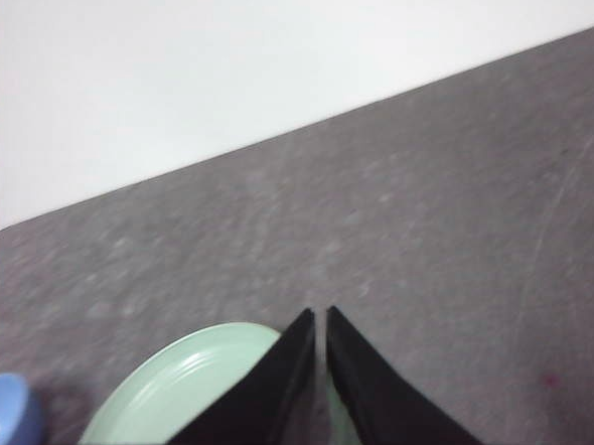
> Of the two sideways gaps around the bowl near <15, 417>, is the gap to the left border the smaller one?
Yes.
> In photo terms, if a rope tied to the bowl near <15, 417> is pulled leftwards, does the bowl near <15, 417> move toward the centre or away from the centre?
Away from the centre.
